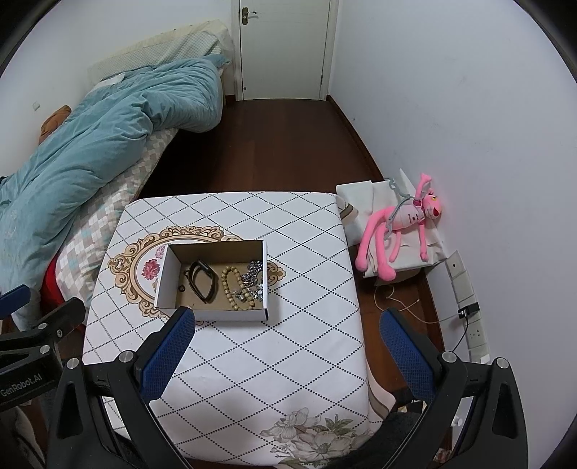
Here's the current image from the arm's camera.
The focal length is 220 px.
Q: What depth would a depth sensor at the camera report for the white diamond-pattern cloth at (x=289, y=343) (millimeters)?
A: about 344 mm
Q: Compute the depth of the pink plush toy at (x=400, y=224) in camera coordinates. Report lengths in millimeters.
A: about 761 mm
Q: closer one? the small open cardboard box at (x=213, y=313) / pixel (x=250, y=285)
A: the small open cardboard box at (x=213, y=313)
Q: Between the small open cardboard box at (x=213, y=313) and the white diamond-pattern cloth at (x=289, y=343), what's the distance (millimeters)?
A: about 133 mm
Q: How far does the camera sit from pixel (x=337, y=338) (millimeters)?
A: about 349 mm
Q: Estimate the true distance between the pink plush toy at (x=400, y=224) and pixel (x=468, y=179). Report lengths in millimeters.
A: about 319 mm
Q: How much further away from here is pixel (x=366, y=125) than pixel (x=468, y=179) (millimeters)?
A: about 731 mm
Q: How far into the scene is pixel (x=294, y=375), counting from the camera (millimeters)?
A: about 314 mm
